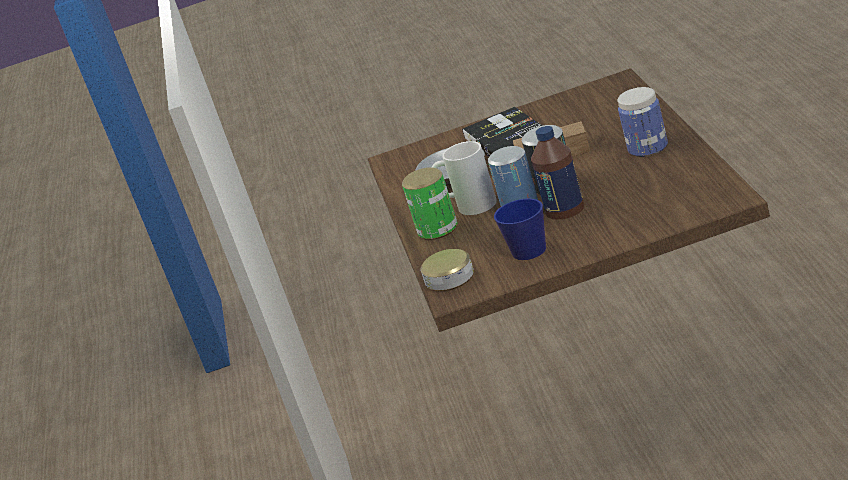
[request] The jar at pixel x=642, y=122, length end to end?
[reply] about 0.12 m
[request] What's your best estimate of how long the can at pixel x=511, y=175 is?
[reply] about 0.09 m
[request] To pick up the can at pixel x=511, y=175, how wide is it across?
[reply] about 0.06 m
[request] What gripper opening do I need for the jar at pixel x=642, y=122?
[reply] about 0.07 m
